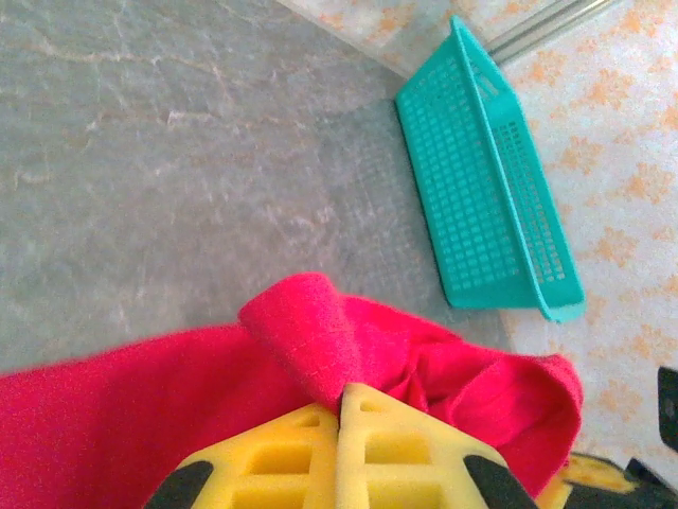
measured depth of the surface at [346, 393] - 3.2 inches
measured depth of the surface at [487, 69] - 21.9 inches
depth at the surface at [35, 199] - 7.1 inches
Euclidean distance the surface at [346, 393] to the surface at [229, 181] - 8.6 inches
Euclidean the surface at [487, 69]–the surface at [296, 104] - 13.1 inches
